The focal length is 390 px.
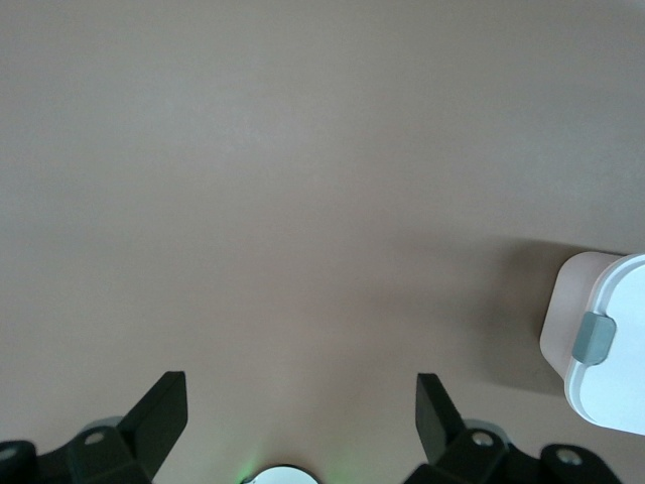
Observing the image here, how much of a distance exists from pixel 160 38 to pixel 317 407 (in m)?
0.667

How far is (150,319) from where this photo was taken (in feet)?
2.255

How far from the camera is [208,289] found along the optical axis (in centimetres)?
67.2

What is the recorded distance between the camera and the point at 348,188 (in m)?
0.628

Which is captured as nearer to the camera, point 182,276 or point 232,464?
point 182,276

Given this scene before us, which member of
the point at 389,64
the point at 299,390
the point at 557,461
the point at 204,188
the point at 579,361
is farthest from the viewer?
the point at 299,390

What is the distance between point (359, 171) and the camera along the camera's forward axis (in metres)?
0.622

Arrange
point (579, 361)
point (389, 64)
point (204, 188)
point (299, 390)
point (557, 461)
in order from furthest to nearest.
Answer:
point (299, 390) → point (204, 188) → point (389, 64) → point (579, 361) → point (557, 461)

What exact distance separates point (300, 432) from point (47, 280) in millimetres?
527

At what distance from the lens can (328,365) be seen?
2.244 ft

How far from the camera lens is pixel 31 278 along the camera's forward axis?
0.686 meters

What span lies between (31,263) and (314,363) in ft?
1.733

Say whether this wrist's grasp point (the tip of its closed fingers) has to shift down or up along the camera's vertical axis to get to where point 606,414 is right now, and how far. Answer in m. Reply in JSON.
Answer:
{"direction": "down", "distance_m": 0.157}

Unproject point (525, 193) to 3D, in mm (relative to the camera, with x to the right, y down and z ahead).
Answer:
(316, -84, 613)

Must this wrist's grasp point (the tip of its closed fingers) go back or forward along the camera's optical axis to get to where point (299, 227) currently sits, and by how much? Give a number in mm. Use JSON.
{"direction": "forward", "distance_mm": 479}

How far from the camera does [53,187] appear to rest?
0.654 metres

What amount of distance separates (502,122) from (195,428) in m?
0.748

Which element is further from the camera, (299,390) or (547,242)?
(299,390)

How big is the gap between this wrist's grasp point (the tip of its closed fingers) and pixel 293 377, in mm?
557

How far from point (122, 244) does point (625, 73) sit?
837 millimetres

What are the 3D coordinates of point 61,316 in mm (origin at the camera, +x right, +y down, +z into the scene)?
(-474, 125, 696)

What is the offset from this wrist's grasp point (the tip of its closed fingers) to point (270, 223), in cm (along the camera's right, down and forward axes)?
(-8.0, -10.0, 48.1)

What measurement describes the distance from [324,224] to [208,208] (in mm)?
194

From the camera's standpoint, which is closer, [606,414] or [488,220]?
[606,414]

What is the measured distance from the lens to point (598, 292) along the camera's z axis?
48.1cm

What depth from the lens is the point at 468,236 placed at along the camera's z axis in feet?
2.069

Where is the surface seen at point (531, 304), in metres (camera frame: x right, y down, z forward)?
(0.342, 0.096, 0.644)
